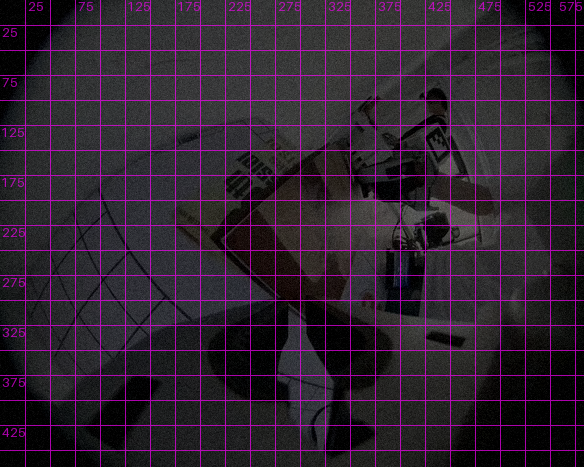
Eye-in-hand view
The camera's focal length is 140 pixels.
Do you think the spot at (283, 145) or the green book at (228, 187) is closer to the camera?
The green book at (228, 187) is in front.

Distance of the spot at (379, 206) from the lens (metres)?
It's about 2.212 m away.

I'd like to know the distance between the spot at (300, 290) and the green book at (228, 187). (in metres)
~0.144 m

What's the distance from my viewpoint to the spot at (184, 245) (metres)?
Around 0.141 m.

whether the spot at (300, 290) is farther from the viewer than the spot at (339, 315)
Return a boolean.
true

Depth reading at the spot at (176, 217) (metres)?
That's 0.117 m.

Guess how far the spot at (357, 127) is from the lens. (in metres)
It's about 1.147 m away.

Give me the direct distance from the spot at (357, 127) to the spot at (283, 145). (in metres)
Somewhere around 1.452 m.

